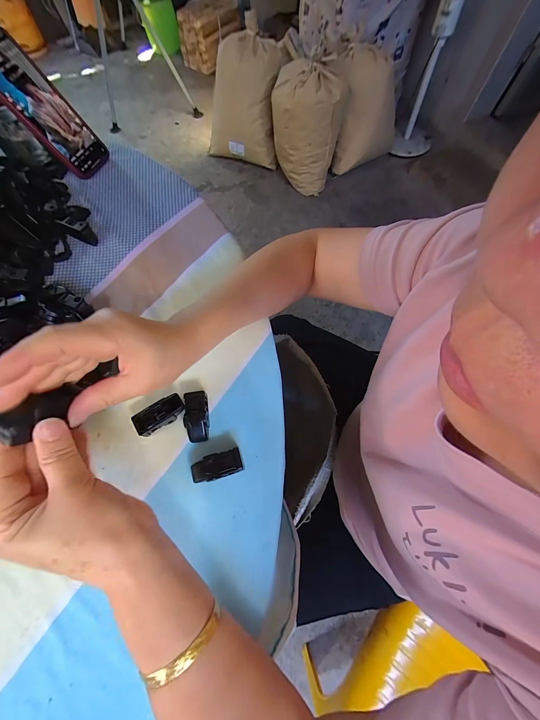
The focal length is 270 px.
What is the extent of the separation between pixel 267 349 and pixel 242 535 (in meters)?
0.188

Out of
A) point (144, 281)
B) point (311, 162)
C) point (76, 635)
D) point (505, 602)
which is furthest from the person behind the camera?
point (311, 162)

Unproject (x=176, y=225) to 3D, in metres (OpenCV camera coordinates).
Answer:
(-0.134, -0.191, 0.385)

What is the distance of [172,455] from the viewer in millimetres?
266

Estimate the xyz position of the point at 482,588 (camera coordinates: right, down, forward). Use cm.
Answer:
(12.3, 13.2, 15.3)

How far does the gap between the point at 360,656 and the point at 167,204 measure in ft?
3.028

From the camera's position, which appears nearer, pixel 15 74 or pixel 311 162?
pixel 15 74

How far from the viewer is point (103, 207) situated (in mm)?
415

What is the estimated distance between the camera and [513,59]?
1.517 meters

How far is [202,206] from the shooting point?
409 millimetres

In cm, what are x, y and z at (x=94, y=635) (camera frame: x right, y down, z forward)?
(-13.9, 21.9, 21.1)

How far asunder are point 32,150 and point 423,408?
0.677 m

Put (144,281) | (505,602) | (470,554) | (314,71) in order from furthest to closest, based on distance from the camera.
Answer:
(314,71)
(144,281)
(470,554)
(505,602)

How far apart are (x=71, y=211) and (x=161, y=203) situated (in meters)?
0.126

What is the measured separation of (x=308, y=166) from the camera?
5.073 ft

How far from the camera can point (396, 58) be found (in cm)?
162.0

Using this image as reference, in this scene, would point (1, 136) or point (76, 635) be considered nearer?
point (76, 635)

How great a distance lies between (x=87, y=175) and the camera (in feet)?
1.460

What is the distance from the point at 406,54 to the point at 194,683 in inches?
107.47

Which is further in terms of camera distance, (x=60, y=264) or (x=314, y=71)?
(x=314, y=71)

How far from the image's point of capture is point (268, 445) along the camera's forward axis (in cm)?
26.9

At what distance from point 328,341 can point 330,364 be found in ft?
0.211

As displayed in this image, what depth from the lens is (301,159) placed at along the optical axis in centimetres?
151.3
